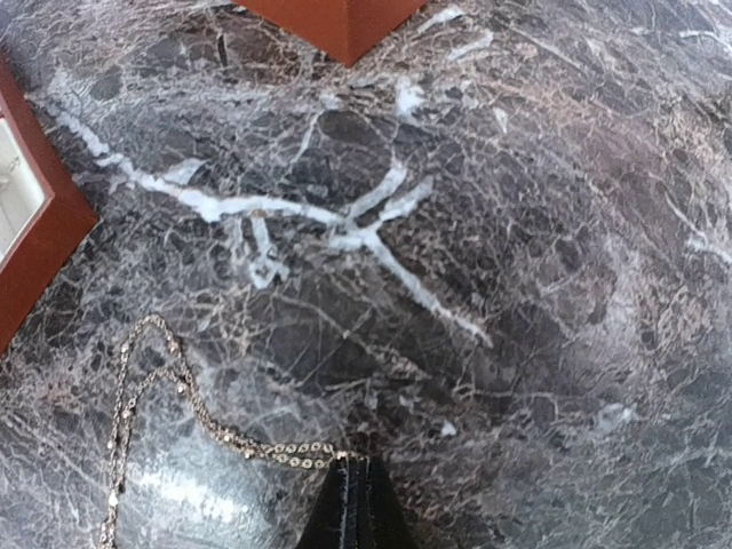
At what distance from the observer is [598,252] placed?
4.21 inches

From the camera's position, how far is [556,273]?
106mm

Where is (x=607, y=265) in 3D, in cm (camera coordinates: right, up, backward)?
(7.9, 0.3, -10.6)

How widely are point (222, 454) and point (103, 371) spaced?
4.6cm

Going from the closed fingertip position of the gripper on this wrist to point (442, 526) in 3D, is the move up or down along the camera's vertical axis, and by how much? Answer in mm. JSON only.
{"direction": "down", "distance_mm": 20}

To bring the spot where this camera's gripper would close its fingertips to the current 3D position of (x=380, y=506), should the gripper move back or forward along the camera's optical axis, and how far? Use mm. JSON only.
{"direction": "back", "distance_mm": 24}

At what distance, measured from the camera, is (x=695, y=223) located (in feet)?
0.355

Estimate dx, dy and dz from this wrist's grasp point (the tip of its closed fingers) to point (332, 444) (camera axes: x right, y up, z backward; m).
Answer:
(-0.007, 0.006, -0.006)

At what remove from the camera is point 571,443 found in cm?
9.8

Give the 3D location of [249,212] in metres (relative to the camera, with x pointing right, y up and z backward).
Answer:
(-0.030, 0.018, -0.110)

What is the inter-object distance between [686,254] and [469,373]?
9.5cm

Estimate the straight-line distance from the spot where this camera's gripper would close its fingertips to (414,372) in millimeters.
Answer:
32

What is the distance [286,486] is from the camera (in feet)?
0.320

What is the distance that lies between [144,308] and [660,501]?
184 millimetres

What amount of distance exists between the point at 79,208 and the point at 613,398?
0.176 metres

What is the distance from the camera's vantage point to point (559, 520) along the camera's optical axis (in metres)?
0.094

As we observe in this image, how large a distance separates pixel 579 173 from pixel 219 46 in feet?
0.435

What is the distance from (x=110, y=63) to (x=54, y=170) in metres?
0.055

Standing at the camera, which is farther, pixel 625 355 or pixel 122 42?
pixel 122 42

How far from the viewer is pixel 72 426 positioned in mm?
100

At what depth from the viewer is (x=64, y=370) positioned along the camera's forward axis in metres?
0.103

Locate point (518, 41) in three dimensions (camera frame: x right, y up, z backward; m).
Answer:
(0.061, 0.087, -0.119)

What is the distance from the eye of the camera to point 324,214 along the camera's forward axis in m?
0.109
